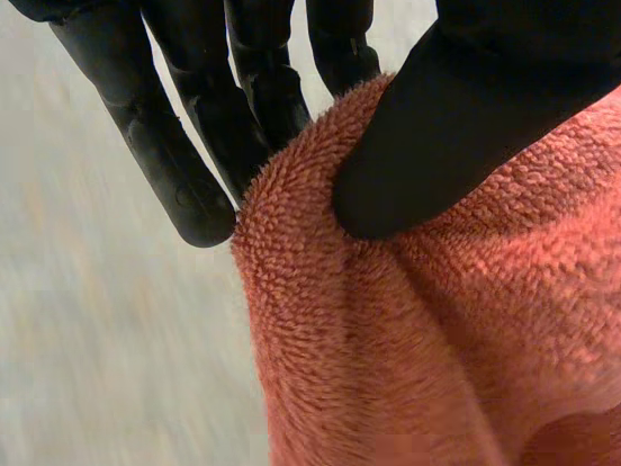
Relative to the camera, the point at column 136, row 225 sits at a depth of 633 millimeters.
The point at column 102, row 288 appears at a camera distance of 607 millimeters.
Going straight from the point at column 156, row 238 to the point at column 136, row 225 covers 33 millimeters.
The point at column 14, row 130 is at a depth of 630 millimeters.
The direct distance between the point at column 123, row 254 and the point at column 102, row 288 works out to 52 millimeters.
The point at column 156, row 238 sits 634 millimeters from the camera.
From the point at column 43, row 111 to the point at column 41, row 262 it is 219 millimeters.
